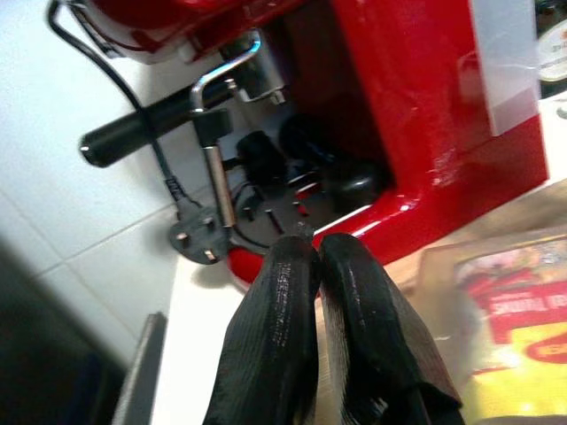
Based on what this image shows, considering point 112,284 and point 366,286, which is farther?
point 112,284

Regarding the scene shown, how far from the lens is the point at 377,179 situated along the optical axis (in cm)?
26.2

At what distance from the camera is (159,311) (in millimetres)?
462

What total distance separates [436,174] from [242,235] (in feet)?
0.511

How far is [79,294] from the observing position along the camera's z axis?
0.431 metres

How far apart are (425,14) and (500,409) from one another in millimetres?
193

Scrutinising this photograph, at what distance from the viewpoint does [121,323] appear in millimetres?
457

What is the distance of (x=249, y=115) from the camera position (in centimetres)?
42.1

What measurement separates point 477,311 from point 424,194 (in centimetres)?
9.0

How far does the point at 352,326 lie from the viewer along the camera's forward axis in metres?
0.064

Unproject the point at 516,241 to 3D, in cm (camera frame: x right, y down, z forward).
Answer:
(13.4, 1.4, 21.4)

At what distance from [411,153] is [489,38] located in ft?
0.265

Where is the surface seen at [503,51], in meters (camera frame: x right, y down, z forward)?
(0.132, -0.103, 0.222)

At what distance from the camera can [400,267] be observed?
0.245 metres

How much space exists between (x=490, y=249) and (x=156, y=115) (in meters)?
0.247

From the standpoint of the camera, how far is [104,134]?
0.268 m

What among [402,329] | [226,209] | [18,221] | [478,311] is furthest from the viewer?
[18,221]

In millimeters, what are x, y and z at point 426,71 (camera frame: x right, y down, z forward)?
(81, -87, 211)

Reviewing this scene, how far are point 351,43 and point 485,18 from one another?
0.088 m

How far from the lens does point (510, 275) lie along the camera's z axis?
190 mm

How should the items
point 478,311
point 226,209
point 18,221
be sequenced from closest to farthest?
1. point 478,311
2. point 226,209
3. point 18,221

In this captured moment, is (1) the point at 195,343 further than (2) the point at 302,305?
Yes

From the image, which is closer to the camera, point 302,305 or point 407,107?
point 302,305
